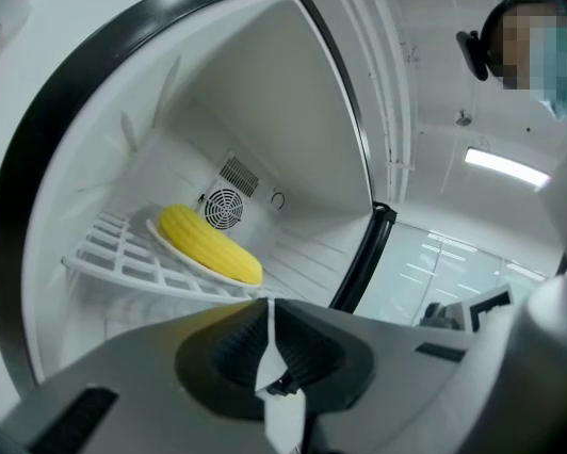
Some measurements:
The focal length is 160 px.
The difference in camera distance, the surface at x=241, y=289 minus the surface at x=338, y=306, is -4.9 in.
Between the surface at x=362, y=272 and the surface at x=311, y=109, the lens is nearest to the surface at x=311, y=109.
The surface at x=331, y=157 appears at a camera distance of 9.0 in.
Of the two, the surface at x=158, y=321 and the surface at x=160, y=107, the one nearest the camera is the surface at x=160, y=107.
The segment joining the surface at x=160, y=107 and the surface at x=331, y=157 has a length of 8.8 in.
